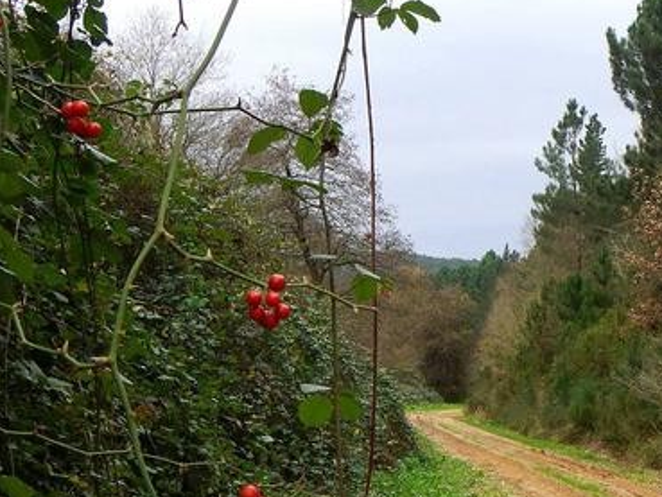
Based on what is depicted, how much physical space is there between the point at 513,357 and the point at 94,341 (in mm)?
31621

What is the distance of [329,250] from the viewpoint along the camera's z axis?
1537 millimetres

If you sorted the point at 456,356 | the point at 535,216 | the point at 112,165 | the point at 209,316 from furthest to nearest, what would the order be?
the point at 456,356 → the point at 535,216 → the point at 209,316 → the point at 112,165

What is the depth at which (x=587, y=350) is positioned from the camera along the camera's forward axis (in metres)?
25.7

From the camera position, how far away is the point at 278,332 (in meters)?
7.86

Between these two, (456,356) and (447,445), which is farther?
(456,356)

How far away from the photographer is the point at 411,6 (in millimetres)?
1576

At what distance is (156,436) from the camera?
4.30 metres

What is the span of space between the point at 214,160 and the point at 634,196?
1211 centimetres

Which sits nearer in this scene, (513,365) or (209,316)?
(209,316)

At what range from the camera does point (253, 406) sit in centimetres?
656

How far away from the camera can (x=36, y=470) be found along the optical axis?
3.15 meters

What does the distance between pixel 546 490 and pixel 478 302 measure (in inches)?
1889

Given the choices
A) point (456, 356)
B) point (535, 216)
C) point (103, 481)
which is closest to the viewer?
point (103, 481)

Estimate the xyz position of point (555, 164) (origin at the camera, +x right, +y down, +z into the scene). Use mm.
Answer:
(10923, -4106, 44127)

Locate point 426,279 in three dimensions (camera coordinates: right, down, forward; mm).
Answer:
(4991, 1600, 47718)

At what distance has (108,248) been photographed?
2.14 m

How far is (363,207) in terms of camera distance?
70.7 feet

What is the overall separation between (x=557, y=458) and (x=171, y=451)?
15946mm

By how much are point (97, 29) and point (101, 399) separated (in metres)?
1.11

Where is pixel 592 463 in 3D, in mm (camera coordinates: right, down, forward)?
(5384, 4429, 18314)

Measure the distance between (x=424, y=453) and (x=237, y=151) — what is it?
6896mm

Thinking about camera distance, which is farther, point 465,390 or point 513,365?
point 465,390
